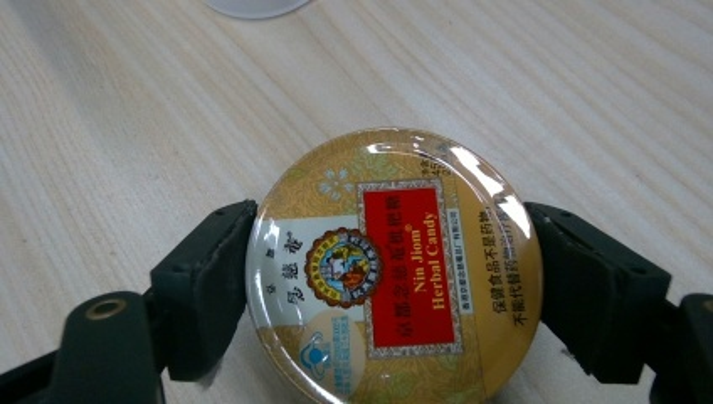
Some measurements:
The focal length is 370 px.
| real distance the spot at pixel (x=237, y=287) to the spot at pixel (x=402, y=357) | 3.6 cm |
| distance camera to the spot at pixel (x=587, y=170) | 11.4 cm |
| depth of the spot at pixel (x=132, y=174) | 11.7 cm |
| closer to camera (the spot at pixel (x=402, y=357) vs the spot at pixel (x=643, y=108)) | the spot at pixel (x=402, y=357) |
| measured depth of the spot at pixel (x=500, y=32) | 13.0 cm |
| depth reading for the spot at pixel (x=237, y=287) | 7.5 cm |
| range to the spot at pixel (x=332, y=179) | 8.0 cm |
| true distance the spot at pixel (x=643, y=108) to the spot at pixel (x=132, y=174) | 16.9 cm |
